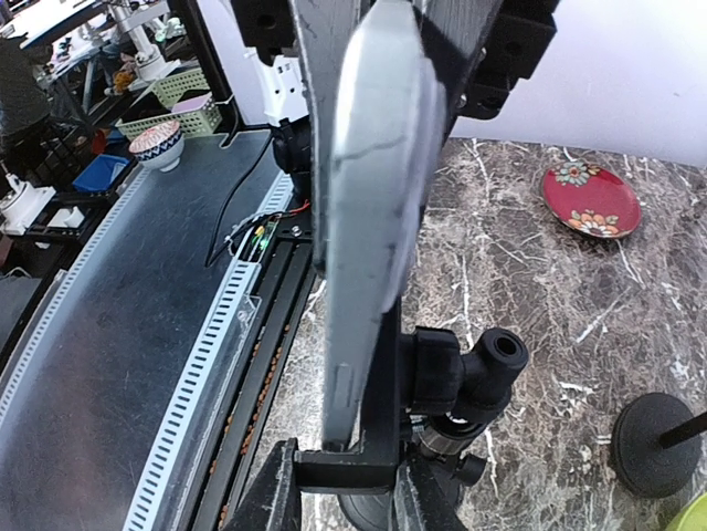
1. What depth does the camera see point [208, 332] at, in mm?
Approximately 454 millimetres.
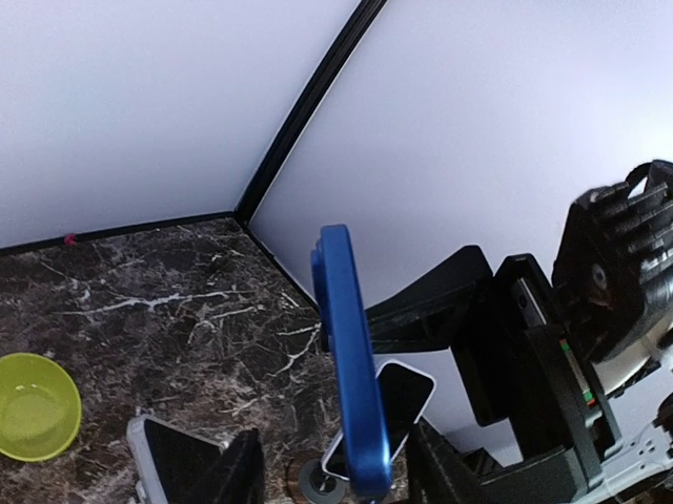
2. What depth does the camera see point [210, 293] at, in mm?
Approximately 557 millimetres.
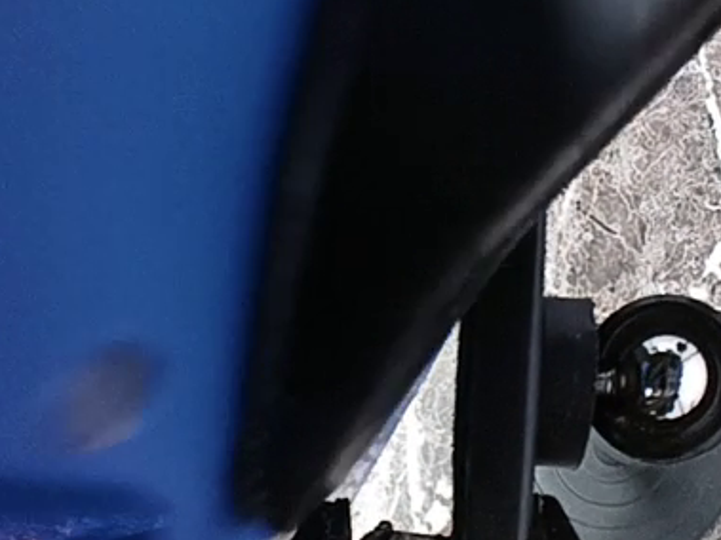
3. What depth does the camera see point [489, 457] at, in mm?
Approximately 81 millimetres.
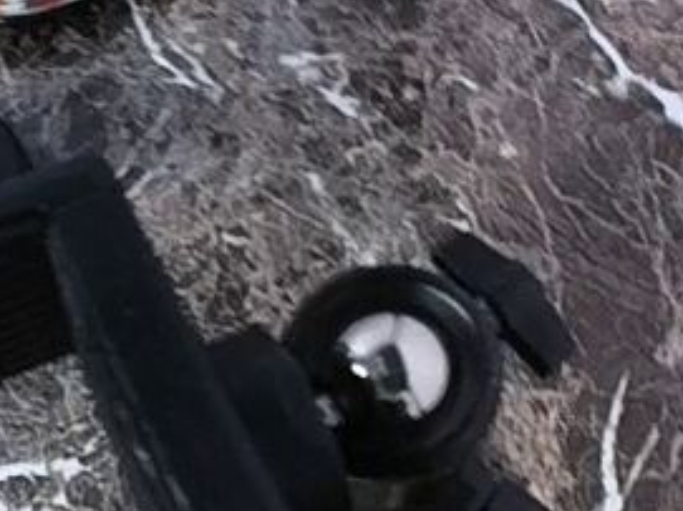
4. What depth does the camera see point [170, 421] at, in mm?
Approximately 79 millimetres.
